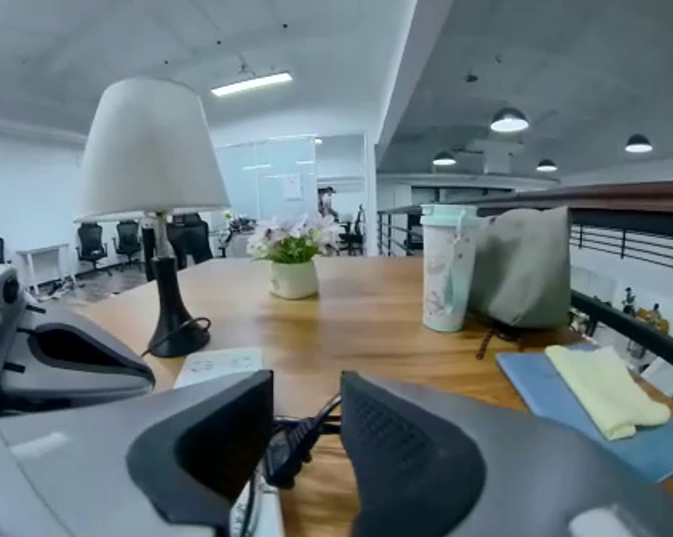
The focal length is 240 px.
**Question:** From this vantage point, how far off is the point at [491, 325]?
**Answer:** Approximately 0.36 m.

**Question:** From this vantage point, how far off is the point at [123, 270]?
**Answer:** Approximately 3.76 m.

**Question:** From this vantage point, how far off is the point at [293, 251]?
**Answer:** Approximately 0.51 m.

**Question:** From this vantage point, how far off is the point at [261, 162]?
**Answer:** Approximately 3.92 m.

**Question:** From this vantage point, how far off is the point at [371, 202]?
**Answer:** Approximately 4.05 m.

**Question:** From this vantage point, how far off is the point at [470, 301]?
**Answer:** Approximately 0.38 m.

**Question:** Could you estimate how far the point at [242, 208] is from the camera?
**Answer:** Close to 3.99 m.

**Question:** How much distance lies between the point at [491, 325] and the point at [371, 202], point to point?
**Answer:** Approximately 3.90 m.

